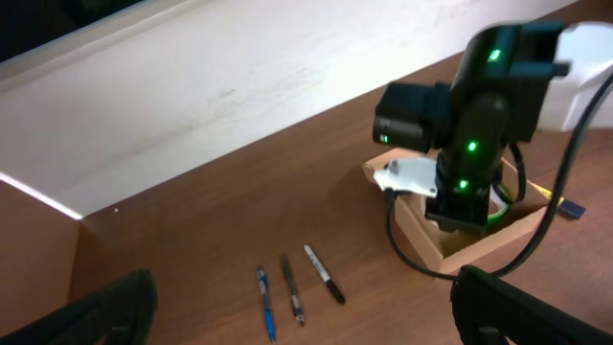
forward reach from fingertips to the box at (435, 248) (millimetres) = 298
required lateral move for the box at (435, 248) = right
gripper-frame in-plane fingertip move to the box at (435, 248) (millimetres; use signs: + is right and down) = (193, 235)
